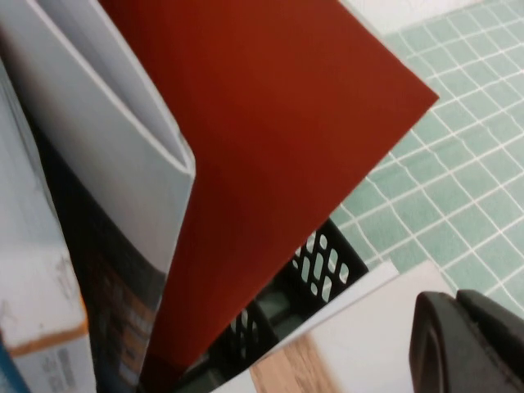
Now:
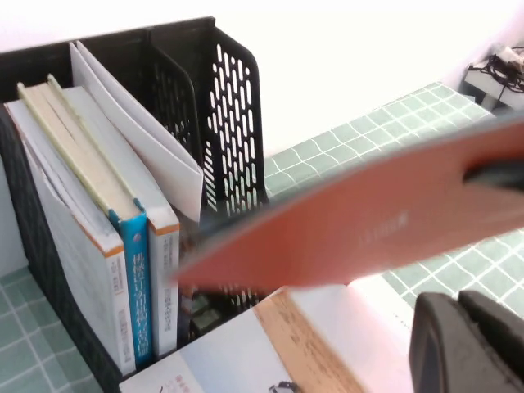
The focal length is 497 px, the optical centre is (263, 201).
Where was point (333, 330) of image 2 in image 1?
out of view
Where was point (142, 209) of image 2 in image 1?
out of view
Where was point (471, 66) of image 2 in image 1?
out of view
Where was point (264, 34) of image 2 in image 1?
out of view
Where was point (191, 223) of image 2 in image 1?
[147, 268]
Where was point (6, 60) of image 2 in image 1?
out of view
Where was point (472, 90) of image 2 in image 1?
out of view
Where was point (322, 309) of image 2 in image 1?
[363, 376]
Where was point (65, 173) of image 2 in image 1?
out of view
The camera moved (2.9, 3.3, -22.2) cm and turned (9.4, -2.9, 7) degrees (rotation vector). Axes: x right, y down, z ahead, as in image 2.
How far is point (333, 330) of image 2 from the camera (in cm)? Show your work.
Same point in image 1: out of view, so can't triangulate
Estimated depth ≈ 47.9 cm
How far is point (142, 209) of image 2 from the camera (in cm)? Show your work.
Same point in image 1: out of view, so can't triangulate
Estimated depth ≈ 33.4 cm
